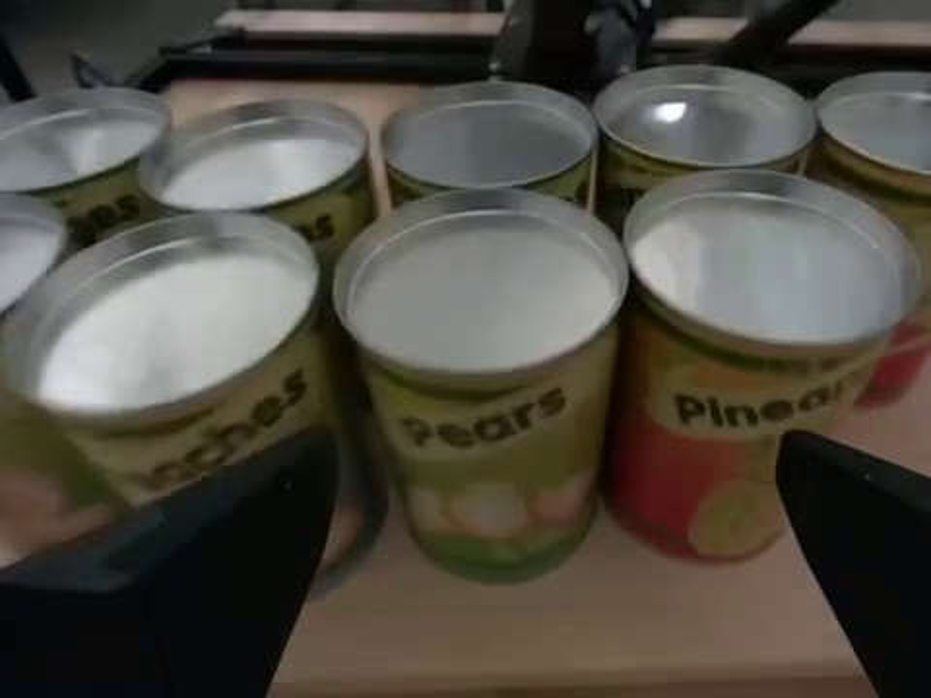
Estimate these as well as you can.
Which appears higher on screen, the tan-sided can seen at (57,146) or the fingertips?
The tan-sided can seen at (57,146)
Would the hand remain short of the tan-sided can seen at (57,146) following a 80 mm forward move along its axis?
Yes
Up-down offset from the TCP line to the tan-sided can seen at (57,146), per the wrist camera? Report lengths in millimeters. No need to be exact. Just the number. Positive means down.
-50
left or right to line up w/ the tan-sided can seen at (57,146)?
left
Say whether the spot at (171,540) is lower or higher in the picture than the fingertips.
Lower
